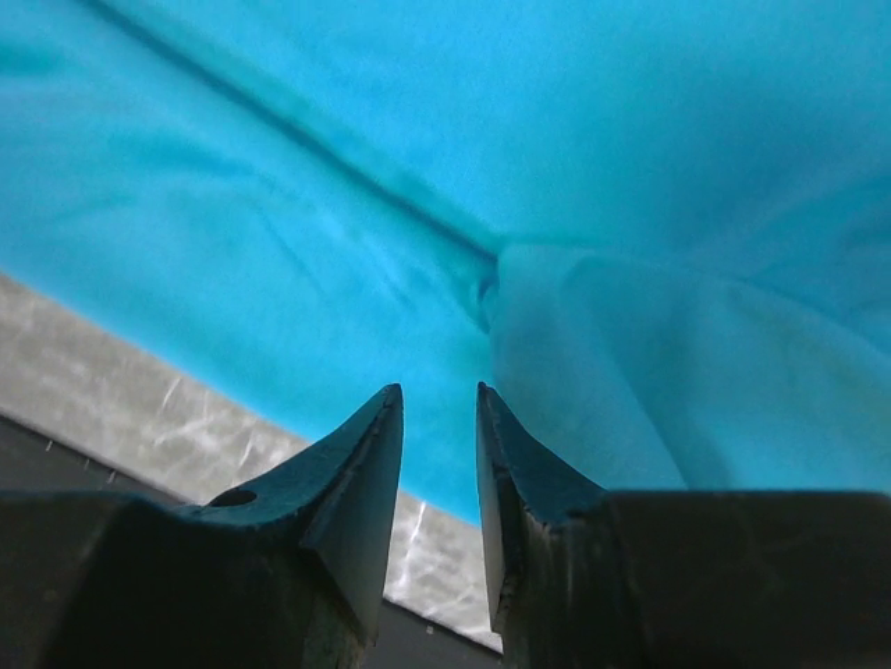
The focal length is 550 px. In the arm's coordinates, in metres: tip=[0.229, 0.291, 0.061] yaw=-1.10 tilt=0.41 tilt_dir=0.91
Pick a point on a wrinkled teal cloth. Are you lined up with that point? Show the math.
Wrinkled teal cloth: at (610, 212)
Spot straight below the gripper: (467, 321)
Error right in the picture ~ 0.042 m
Error up in the picture ~ 0.041 m
Picture right, in the arm's axes = (cos(yaw), sin(yaw)) = (cos(-1.10), sin(-1.10)) = (0.454, -0.891)
Picture up, in the arm's axes = (-sin(yaw), cos(yaw)) = (0.891, 0.454)
Move = error right * picture right + error up * picture up = 0.042 * (0.454, -0.891) + 0.041 * (0.891, 0.454) = (0.056, -0.019) m
New position = tip + move = (0.229, 0.291) + (0.056, -0.019) = (0.285, 0.272) m
Length of the move = sqrt(0.056**2 + (-0.019)**2) = 0.059 m
Lined up (within 0.02 m)? 0.059 >= 0.02, so no
